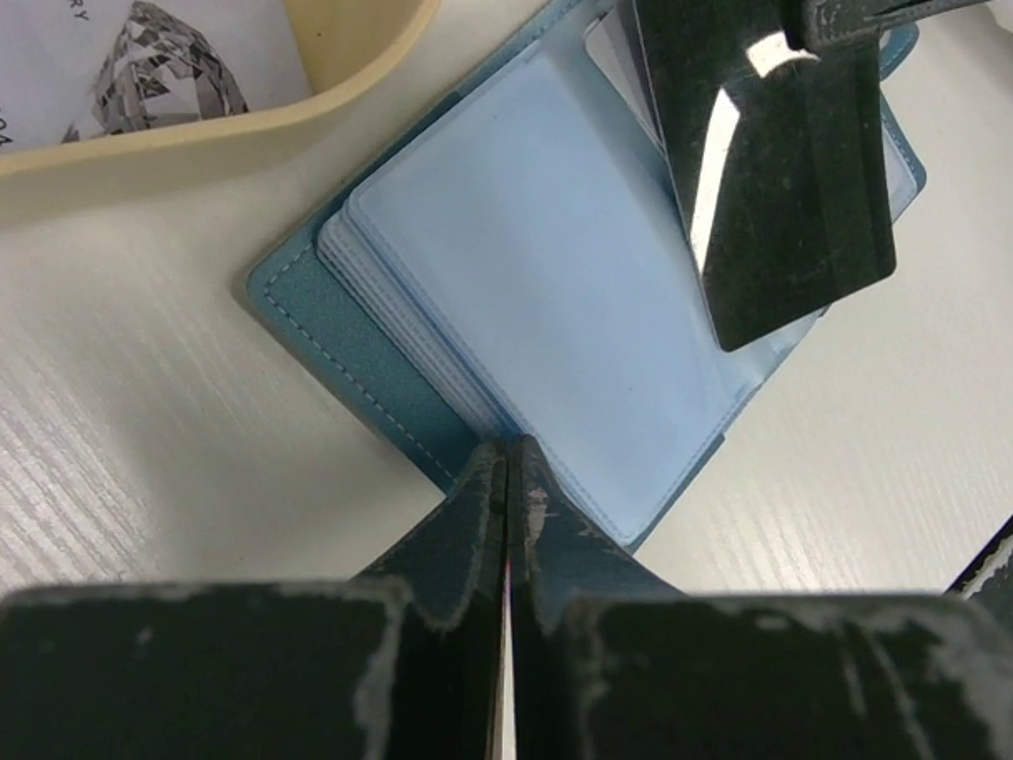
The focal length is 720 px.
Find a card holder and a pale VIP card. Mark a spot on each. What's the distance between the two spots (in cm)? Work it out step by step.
Card holder: at (376, 303), depth ~ 13.6 cm
Pale VIP card: at (69, 52), depth ~ 10.9 cm
Offset in the image plane ~ 5.6 cm
Depth offset = 13.6 - 10.9 = 2.7 cm
Straight-line distance = sqrt(offset in the image plane**2 + depth offset**2) = sqrt(5.6**2 + 2.7**2) = 6.2 cm
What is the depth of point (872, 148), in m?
0.167
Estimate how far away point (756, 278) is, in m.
0.167
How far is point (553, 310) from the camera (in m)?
0.151
